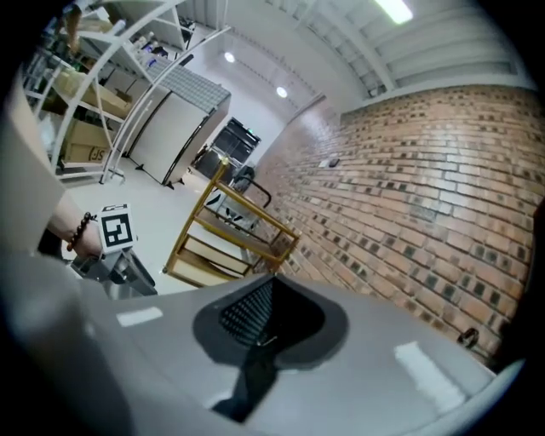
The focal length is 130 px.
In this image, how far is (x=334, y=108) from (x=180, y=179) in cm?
309.2

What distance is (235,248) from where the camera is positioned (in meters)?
1.675

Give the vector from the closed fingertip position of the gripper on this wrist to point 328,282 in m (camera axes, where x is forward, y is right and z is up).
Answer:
(0.489, 0.289, -0.314)

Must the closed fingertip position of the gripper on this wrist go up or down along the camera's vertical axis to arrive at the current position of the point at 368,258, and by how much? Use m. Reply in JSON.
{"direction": "down", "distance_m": 0.164}

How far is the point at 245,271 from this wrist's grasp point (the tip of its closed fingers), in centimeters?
119.0

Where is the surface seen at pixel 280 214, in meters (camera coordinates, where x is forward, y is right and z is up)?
(1.408, 0.069, -0.022)

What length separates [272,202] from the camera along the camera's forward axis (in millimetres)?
1765

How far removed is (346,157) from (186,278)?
154.4 centimetres

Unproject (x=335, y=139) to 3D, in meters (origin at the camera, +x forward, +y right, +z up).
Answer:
(1.322, 0.729, 0.865)

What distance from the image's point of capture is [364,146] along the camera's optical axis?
2.876 ft

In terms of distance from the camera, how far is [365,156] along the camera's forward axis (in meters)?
0.826

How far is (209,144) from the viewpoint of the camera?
4.546 meters

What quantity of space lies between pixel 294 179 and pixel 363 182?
96.5 centimetres

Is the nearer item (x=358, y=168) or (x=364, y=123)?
(x=358, y=168)

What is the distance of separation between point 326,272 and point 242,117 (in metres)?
5.852

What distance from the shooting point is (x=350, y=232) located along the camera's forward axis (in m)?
0.656

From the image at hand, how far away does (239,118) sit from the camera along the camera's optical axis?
174.56 inches

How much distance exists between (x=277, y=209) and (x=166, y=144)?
2.004m

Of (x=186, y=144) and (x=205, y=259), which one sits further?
(x=186, y=144)

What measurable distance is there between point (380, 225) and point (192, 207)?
7.364 feet

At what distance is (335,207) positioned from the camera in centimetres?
83.7

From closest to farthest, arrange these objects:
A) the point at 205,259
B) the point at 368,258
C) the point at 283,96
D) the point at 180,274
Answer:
the point at 368,258
the point at 180,274
the point at 205,259
the point at 283,96

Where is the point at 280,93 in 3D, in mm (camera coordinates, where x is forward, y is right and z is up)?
(4312, 264, 5059)

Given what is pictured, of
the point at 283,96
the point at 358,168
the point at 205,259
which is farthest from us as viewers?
the point at 283,96

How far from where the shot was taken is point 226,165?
1.976 feet

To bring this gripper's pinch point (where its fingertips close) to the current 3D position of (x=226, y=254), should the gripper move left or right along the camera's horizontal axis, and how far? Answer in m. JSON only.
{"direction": "left", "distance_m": 0.409}

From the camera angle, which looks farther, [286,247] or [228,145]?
[228,145]
